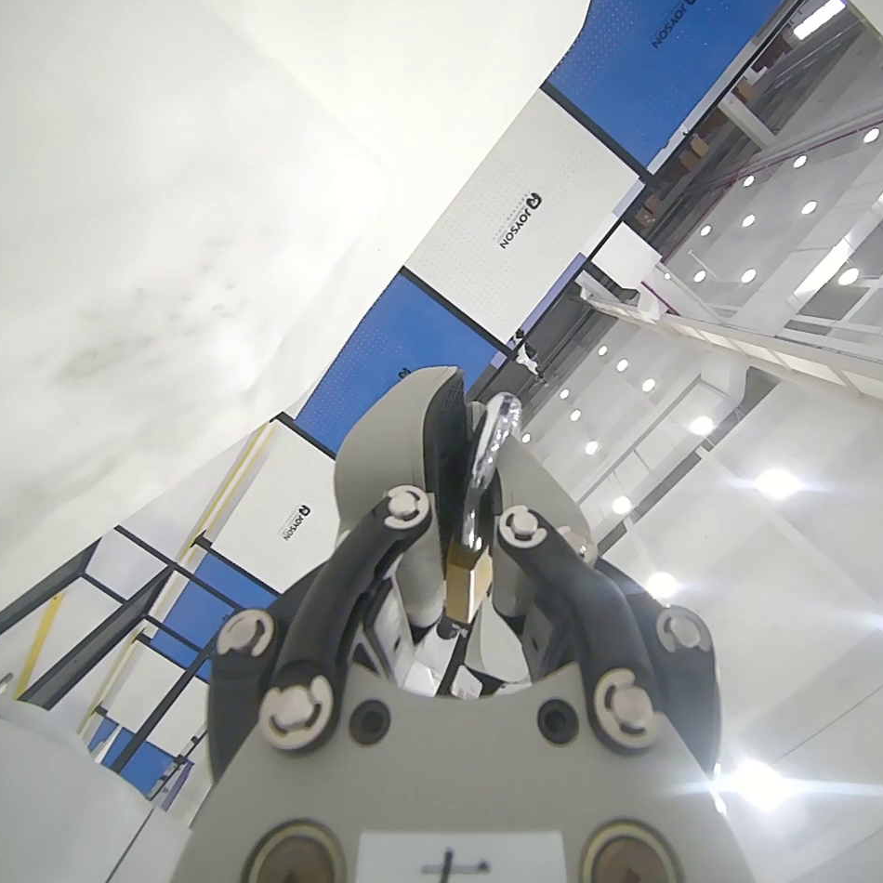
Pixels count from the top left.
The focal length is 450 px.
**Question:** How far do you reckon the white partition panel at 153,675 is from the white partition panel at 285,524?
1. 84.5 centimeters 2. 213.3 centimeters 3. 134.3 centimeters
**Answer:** 2.

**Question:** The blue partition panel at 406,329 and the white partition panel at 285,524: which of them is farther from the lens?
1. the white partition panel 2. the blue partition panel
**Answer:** 1.

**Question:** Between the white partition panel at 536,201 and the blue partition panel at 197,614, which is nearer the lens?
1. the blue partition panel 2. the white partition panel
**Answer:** 2.

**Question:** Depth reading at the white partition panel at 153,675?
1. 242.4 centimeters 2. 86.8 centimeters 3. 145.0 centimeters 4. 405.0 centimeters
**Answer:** 4.

